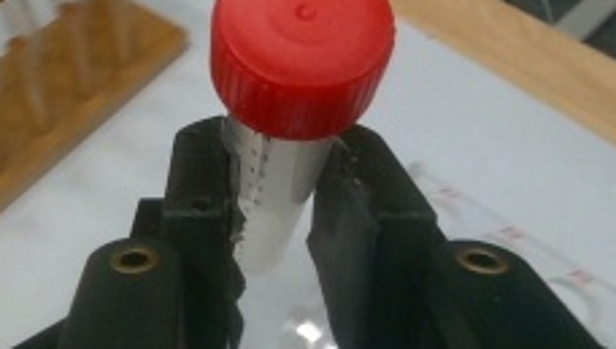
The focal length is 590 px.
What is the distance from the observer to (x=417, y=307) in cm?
8.1

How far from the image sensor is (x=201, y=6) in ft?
1.200

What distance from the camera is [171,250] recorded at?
0.070 metres

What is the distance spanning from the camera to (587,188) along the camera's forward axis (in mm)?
326

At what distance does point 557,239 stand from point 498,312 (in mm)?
258

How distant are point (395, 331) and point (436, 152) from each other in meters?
0.250

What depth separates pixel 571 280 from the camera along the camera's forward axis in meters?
0.208

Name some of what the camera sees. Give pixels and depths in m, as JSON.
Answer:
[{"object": "red-capped tube", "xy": [301, 44], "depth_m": 0.057}]

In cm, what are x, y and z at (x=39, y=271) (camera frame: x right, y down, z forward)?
(-11.9, 4.4, 24.8)

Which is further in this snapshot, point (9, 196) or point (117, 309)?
point (9, 196)

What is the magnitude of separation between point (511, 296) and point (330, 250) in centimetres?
3.0

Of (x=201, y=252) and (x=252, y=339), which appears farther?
(x=252, y=339)

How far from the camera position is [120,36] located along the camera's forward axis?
287mm

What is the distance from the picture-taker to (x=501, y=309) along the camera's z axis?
0.218 ft

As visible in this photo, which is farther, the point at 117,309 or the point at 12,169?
the point at 12,169

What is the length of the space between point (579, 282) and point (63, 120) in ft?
0.749

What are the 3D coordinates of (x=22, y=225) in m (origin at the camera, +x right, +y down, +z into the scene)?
(-0.133, 0.024, 0.259)

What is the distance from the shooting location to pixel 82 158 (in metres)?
0.286
